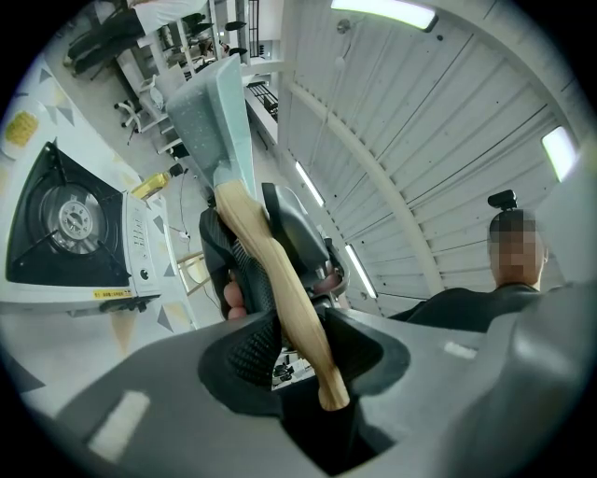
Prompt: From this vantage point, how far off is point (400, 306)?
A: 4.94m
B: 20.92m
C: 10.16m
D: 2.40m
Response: D

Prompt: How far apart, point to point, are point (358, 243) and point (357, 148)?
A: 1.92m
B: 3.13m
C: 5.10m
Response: A

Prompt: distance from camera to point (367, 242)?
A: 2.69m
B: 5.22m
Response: A

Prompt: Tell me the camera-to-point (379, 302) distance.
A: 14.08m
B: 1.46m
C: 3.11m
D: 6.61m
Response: C

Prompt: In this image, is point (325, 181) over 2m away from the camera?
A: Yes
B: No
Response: A

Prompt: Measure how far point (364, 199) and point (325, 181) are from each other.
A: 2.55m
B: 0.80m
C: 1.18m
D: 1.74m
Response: C

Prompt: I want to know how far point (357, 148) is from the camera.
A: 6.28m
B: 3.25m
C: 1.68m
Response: C

